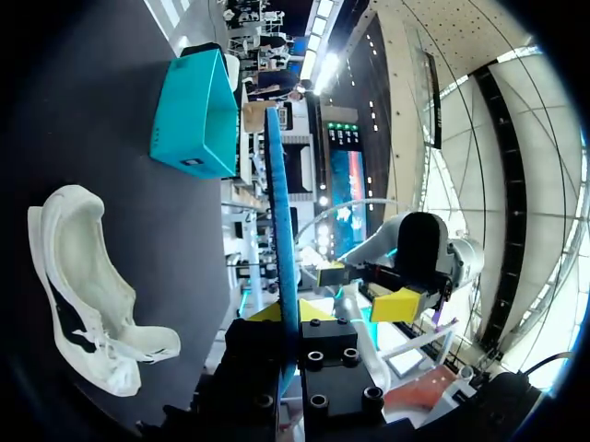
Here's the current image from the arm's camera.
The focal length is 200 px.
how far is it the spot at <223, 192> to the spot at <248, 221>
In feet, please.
1.9
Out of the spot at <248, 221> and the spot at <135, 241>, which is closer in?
spot at <135, 241>
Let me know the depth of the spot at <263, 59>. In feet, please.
12.7
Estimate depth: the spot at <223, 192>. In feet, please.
8.1
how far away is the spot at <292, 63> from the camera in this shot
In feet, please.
16.3
